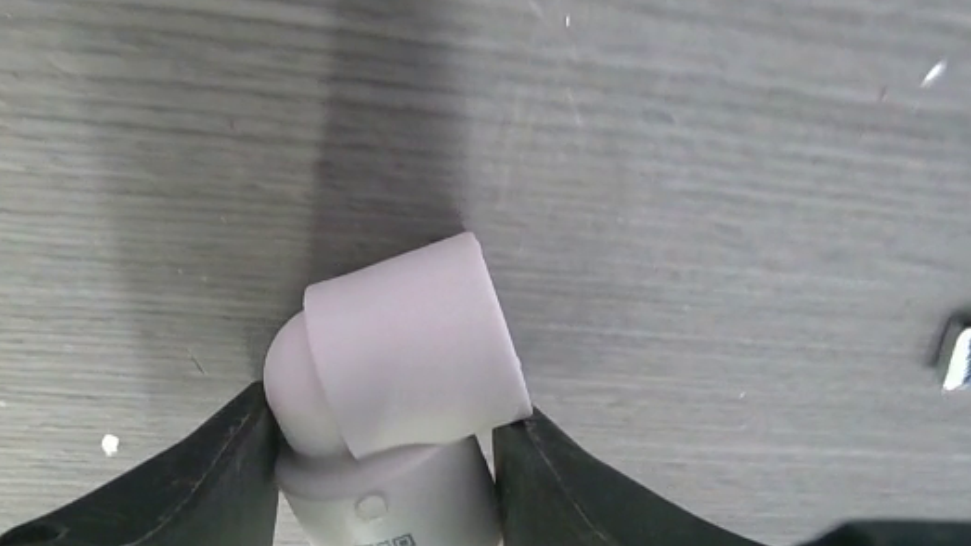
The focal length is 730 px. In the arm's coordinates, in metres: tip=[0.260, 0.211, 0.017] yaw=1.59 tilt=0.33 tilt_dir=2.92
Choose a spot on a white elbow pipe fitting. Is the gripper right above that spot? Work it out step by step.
White elbow pipe fitting: at (394, 437)
Spot straight below the gripper: (388, 411)
Gap right in the image ~ -0.001 m
Gap up in the image ~ 0.010 m, ignoring height (the point only appears below the landing spot because of the viewpoint)
Image right, in the arm's axes = (cos(yaw), sin(yaw)) = (cos(1.59), sin(1.59)) = (-0.019, 1.000)
Image up, in the arm's axes = (-sin(yaw), cos(yaw)) = (-1.000, -0.019)
Move = gap right * image right + gap up * image up = -0.001 * (-0.019, 1.000) + 0.010 * (-1.000, -0.019) = (-0.010, -0.001) m
Goal = tip + move = (0.260, 0.211) + (-0.010, -0.001) = (0.250, 0.210) m
Length of the move = sqrt((-0.010)**2 + (-0.001)**2) = 0.010 m
Lined up (within 0.02 m)? 0.010 < 0.02, so yes
